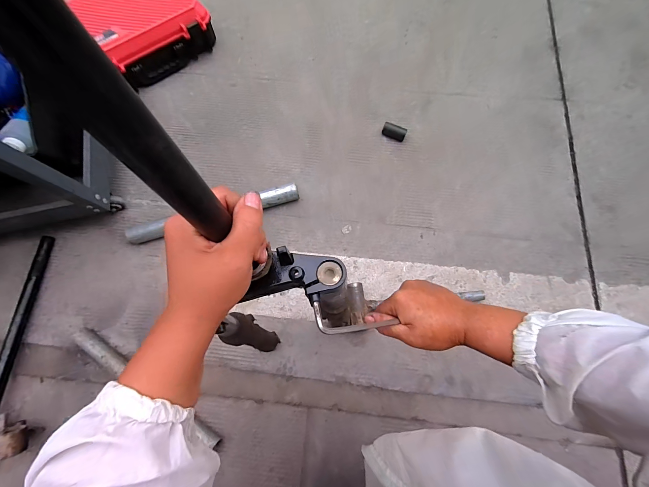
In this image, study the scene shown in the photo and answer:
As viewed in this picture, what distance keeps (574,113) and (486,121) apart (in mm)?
235

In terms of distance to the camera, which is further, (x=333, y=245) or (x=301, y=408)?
(x=333, y=245)

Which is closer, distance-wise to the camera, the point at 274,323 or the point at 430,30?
the point at 274,323

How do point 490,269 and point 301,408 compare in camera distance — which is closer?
point 301,408

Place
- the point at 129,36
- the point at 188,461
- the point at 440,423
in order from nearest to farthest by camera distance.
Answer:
1. the point at 188,461
2. the point at 440,423
3. the point at 129,36

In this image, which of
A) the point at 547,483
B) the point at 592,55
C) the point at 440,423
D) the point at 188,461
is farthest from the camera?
the point at 592,55

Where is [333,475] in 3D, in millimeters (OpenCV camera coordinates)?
(16, 433, 539)

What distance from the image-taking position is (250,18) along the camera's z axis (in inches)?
33.34

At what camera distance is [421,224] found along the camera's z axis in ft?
2.25

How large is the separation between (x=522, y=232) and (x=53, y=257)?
1.09m

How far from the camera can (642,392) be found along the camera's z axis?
0.21 metres

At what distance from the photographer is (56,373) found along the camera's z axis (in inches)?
23.69

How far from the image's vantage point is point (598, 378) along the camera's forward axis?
23.8cm

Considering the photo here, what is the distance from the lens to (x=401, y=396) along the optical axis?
0.59 meters

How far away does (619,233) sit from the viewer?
2.184ft

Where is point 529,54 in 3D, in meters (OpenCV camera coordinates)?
(0.558, -0.512, 0.786)

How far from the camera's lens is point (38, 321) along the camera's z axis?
624 mm

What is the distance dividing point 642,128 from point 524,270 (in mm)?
509

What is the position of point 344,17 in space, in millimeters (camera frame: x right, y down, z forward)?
(58, -655, 836)

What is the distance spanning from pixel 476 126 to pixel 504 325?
618 mm

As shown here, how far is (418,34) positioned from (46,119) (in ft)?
3.00

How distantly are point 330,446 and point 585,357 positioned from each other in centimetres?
47.8

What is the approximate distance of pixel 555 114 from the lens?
74.7 cm
